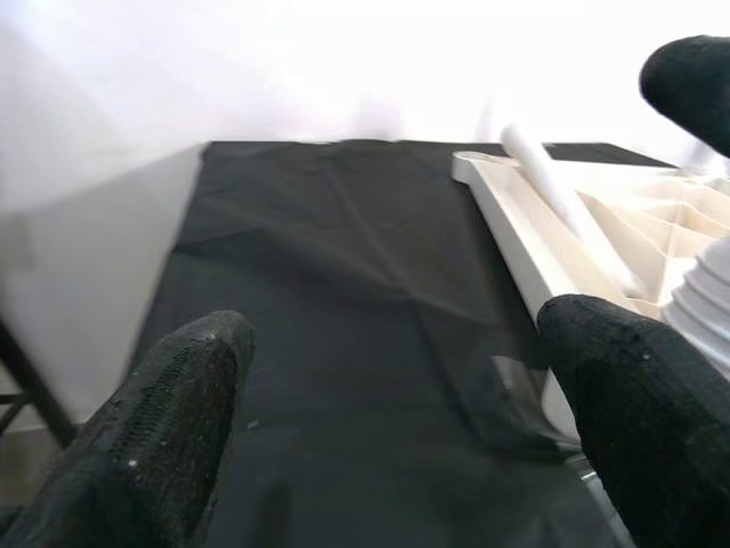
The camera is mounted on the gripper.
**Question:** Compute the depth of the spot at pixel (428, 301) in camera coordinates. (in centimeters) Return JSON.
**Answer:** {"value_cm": 36.9}

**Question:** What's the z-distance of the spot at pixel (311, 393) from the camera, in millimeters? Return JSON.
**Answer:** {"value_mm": 280}

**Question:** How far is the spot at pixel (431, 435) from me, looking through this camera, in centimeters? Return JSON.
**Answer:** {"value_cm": 25.6}

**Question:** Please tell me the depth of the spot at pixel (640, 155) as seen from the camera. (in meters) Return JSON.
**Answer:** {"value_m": 0.809}

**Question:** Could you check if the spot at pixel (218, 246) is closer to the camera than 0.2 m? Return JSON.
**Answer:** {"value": false}

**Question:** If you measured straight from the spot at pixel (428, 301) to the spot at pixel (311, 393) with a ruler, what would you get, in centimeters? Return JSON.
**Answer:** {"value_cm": 13.0}

